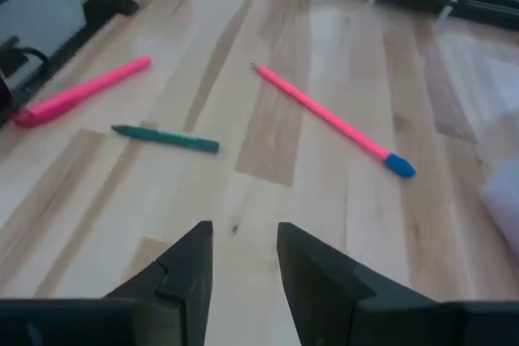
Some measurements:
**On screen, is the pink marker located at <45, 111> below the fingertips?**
No.

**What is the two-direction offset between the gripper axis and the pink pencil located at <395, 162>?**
To line the gripper up with the pink pencil located at <395, 162> in its own frame, it should move 14.1 cm right and 2.5 cm down.

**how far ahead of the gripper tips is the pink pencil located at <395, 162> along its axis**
Moving straight along its axis, the tool tip reaches the level of the pink pencil located at <395, 162> after 16.0 cm.

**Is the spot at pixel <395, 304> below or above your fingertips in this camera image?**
In the camera image, the spot at pixel <395, 304> is below the fingertips.

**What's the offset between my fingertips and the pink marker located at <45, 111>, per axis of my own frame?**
Along the gripper's own axes, the pink marker located at <45, 111> is offset from the fingertips by 14.8 cm left, 1.7 cm up and 16.3 cm forward.

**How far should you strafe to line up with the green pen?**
Measured left/right from the fingertips, the green pen sits 5.8 cm left.

